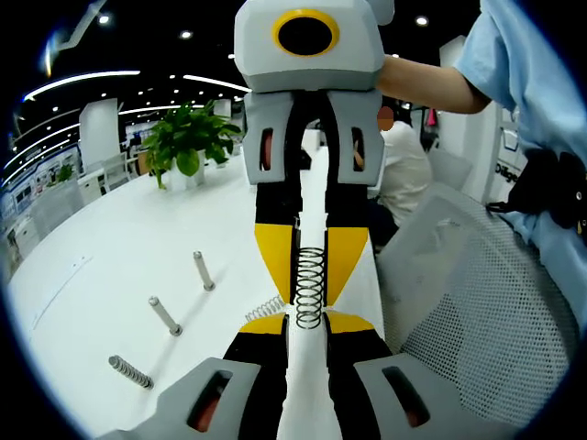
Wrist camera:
Is it the loose spring at (265, 310) or pixel (310, 137) that's farther from the camera?

The farther one is pixel (310, 137).

Where along the depth axis is pixel (359, 288), counting from the camera?

Close to 24.7 centimetres.

Find out if pixel (257, 302) is farther than 50 centimetres from the camera

No

By what amount is pixel (219, 174) deeper than pixel (425, 343)?

That's about 59.5 centimetres.

